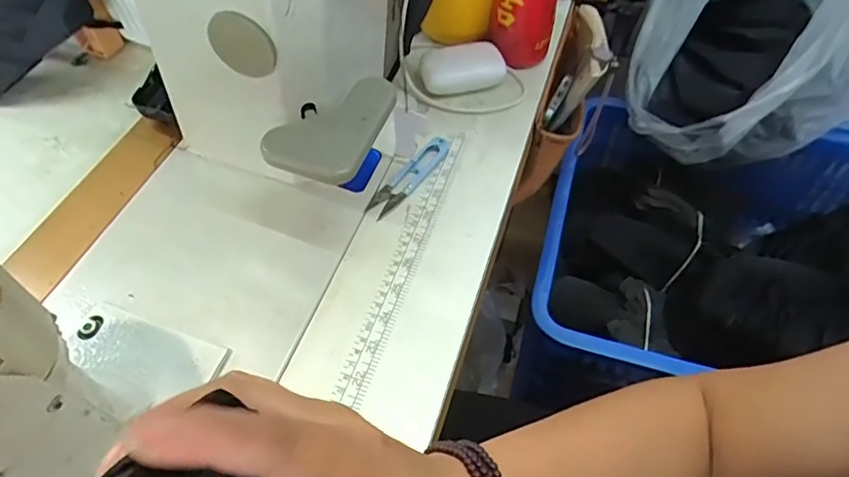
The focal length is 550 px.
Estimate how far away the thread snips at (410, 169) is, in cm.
48.4
